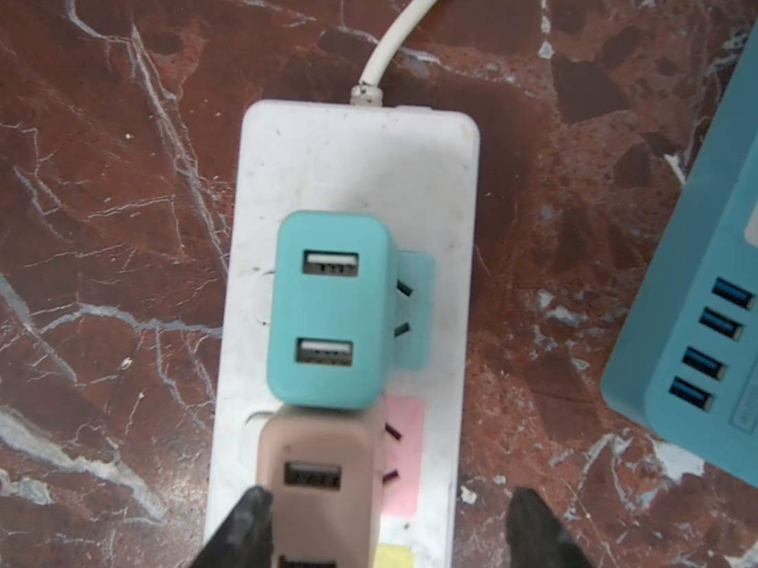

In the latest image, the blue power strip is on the right.
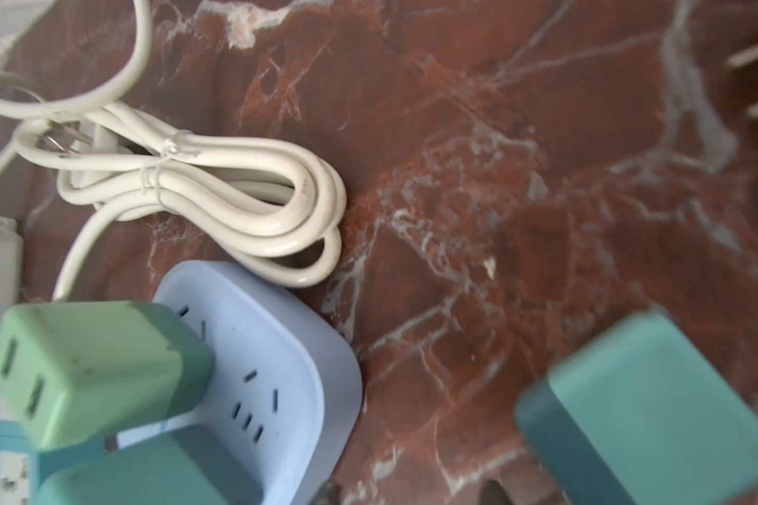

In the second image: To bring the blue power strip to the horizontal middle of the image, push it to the right.
